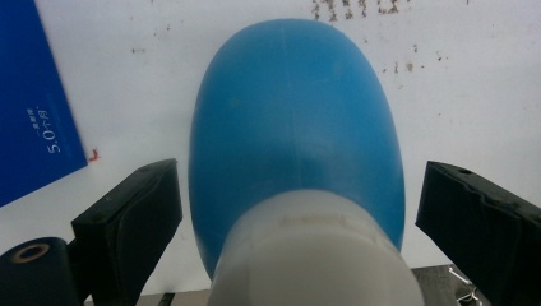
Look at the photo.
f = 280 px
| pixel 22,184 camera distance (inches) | 7 |
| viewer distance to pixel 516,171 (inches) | 9 |
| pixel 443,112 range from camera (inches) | 9 |
